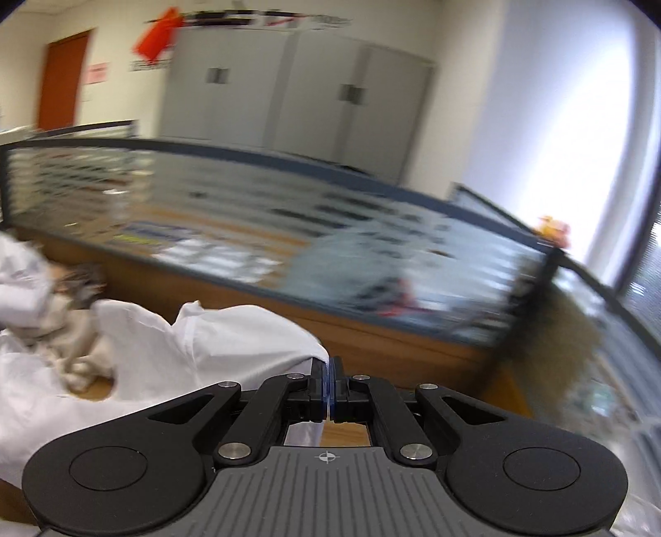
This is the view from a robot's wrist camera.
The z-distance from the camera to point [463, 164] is 38.4 inches.
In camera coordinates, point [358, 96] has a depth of 61.8 inches.
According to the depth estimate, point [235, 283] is 20.0 inches from the camera.
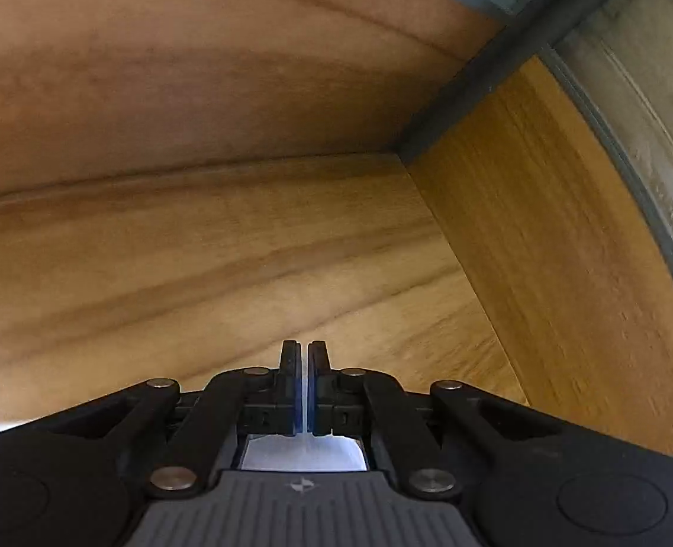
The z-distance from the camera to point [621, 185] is 8.1 inches.
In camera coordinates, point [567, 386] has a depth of 9.9 inches.
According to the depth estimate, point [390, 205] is 10.8 inches from the camera.
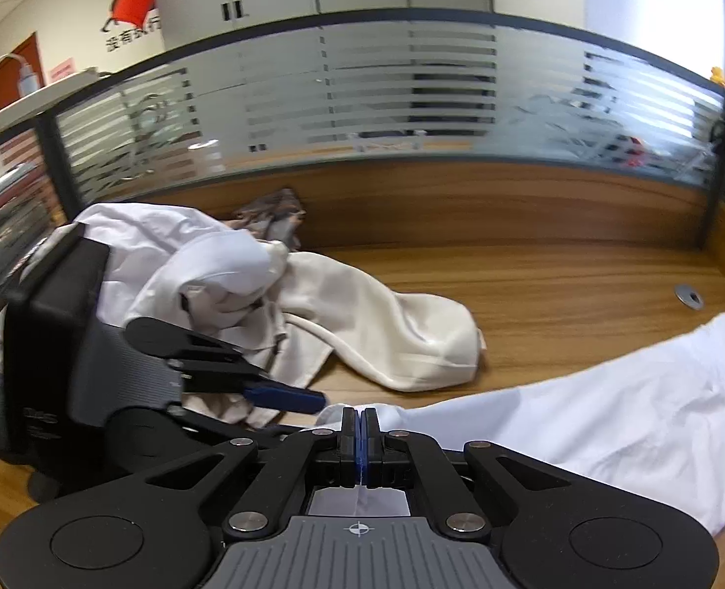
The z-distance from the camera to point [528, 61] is 15.4 inches.
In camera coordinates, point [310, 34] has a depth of 15.2 inches.
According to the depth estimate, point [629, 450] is 9.2 inches from the camera.
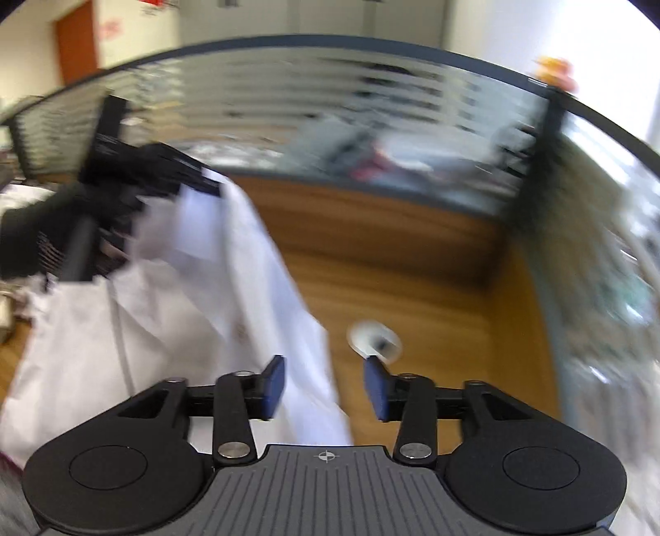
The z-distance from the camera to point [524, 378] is 12.1 inches.
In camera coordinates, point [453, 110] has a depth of 12.7 inches.
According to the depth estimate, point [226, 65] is 13.3 inches from the camera.
